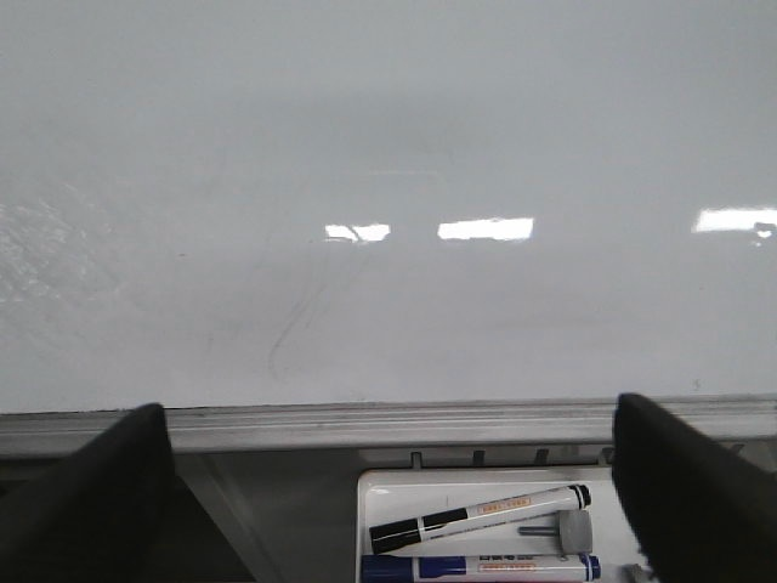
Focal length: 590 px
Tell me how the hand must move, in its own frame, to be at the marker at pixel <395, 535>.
3 mm to the right, 212 mm down, 197 mm forward
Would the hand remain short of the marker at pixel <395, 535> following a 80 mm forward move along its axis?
yes
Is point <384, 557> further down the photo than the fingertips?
yes
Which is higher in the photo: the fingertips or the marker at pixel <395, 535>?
the fingertips
